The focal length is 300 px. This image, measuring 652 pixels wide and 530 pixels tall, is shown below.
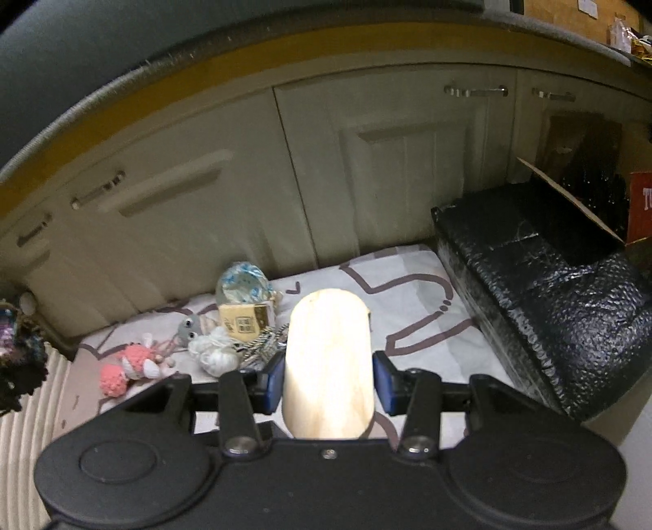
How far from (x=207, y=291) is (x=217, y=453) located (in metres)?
0.464

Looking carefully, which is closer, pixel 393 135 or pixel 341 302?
pixel 341 302

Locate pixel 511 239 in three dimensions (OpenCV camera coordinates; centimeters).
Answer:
(23.6, -5.7, 34.9)

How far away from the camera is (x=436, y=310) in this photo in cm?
39.8

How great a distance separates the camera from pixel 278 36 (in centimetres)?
21.9

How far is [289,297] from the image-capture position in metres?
0.453

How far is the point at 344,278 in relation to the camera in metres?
0.460

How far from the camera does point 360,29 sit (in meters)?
0.230

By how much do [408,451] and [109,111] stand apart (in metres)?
0.375

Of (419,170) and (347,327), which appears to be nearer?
(347,327)

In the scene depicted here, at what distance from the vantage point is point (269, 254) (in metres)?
0.455

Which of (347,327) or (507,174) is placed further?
(507,174)

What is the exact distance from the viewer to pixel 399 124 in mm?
346

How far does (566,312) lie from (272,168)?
1.284 ft

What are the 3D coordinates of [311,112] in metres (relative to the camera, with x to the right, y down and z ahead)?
(-0.025, -0.200, 0.316)

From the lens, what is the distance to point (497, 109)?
1.122 ft

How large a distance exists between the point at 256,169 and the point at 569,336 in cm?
41.5

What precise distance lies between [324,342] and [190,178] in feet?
1.035

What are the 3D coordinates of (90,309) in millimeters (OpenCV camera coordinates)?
(-460, 50, 442)

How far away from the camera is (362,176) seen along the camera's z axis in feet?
1.288

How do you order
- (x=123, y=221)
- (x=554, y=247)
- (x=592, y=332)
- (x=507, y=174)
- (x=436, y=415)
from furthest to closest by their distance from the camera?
1. (x=507, y=174)
2. (x=123, y=221)
3. (x=554, y=247)
4. (x=592, y=332)
5. (x=436, y=415)

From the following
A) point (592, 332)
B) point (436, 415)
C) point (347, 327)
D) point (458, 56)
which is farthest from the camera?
point (458, 56)

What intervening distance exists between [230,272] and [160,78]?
0.931ft
